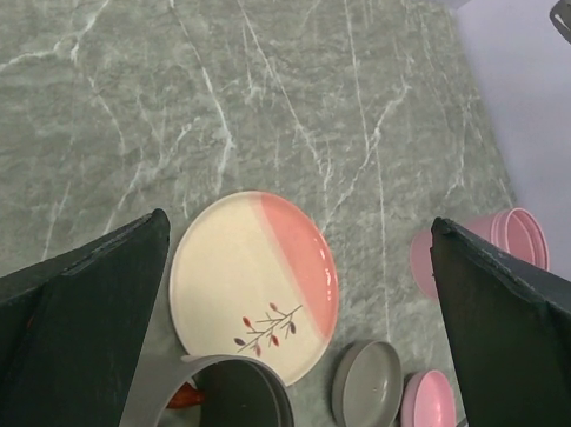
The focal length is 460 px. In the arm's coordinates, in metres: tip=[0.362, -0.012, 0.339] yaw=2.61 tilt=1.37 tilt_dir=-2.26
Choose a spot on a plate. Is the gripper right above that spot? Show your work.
Plate: at (253, 286)
Spot straight below the gripper: (74, 318)
Gap right in the picture ~ 0.167 m
Gap up in the picture ~ 0.049 m
Picture right, in the arm's axes = (cos(yaw), sin(yaw)) = (cos(2.61), sin(2.61)) = (-0.862, 0.507)
Picture up, in the arm's axes = (-sin(yaw), cos(yaw)) = (-0.507, -0.862)
Move = gap right * picture right + gap up * picture up = 0.167 * (-0.862, 0.507) + 0.049 * (-0.507, -0.862) = (-0.169, 0.042) m
New position = tip + move = (0.362, -0.012) + (-0.169, 0.042) = (0.193, 0.030) m
Distance to move = sqrt((-0.169)**2 + 0.042**2) = 0.174 m
Lined up (within 0.02 m)? 0.174 >= 0.02, so no
